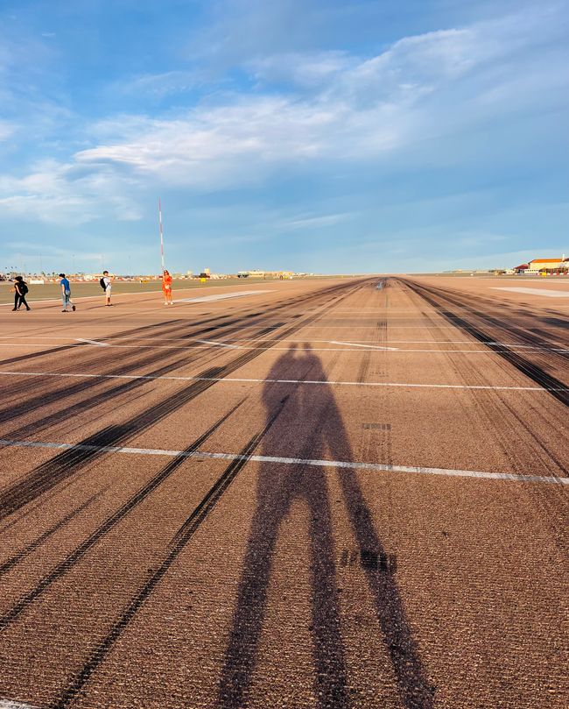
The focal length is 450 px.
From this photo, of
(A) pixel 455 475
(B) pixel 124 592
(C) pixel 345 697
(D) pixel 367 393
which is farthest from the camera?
(D) pixel 367 393

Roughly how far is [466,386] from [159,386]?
4.50m

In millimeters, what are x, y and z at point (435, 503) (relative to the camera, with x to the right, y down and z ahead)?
(1107, 1091, 3299)

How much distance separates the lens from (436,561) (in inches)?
104

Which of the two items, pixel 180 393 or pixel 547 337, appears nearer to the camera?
pixel 180 393

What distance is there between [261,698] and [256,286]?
201 ft

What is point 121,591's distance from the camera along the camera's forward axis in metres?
2.45

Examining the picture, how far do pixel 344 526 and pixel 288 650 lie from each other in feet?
3.48

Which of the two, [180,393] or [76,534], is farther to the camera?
[180,393]

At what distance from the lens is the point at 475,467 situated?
3.85 metres

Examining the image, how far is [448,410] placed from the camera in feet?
17.8

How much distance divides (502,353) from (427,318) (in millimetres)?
6390

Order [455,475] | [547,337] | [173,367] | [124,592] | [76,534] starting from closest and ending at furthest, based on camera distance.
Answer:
[124,592], [76,534], [455,475], [173,367], [547,337]

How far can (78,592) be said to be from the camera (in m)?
2.45

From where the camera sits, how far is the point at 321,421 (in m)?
5.05

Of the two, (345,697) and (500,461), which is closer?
(345,697)

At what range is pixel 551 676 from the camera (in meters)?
1.91

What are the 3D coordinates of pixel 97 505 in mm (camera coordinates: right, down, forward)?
(-1390, 1120, 3346)

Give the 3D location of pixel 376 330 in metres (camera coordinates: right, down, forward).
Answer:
(2.55, -0.65, 12.44)

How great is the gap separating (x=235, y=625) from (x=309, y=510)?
1113 mm

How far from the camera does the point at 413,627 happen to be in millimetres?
2162

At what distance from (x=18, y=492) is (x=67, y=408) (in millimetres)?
2285

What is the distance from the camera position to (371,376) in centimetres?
722
